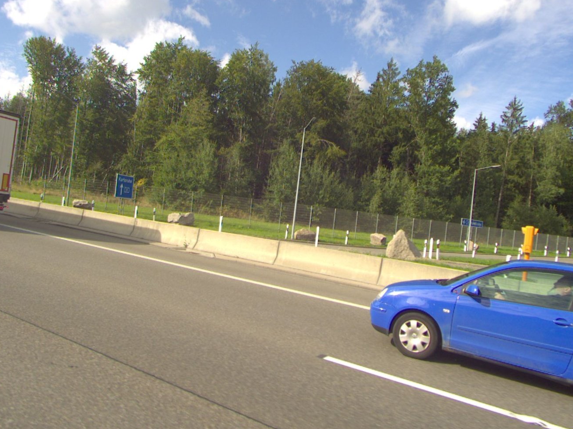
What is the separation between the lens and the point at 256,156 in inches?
2431

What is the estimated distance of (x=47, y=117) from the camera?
73.2 meters

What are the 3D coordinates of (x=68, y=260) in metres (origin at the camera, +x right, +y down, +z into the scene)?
(-4.90, 1.00, 9.68)

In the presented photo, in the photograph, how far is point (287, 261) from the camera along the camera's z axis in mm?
14019

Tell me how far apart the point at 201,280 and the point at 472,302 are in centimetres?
571

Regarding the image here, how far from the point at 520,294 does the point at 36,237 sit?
13.4 m

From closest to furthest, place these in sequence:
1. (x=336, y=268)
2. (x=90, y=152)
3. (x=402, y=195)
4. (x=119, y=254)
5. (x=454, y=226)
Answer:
(x=119, y=254)
(x=336, y=268)
(x=402, y=195)
(x=454, y=226)
(x=90, y=152)

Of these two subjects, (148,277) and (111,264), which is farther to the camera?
(111,264)

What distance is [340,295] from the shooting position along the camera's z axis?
32.4 ft

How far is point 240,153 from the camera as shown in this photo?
5703cm

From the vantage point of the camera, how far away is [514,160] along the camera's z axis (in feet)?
265

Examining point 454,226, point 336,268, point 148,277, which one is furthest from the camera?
point 454,226

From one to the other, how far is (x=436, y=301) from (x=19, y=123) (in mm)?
14664

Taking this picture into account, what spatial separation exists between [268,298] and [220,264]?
4.89 metres

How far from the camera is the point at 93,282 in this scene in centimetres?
755

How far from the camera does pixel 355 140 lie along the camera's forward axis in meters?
70.6

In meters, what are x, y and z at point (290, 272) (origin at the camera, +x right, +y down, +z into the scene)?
(0.10, 1.68, 13.10)

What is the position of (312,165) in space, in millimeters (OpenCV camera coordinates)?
(3192, -5825, 54026)

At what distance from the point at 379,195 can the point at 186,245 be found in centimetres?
4008

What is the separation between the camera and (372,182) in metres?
56.3

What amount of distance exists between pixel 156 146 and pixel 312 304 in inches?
2200

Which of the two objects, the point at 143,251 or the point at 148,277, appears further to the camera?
the point at 143,251

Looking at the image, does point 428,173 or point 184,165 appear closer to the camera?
point 184,165
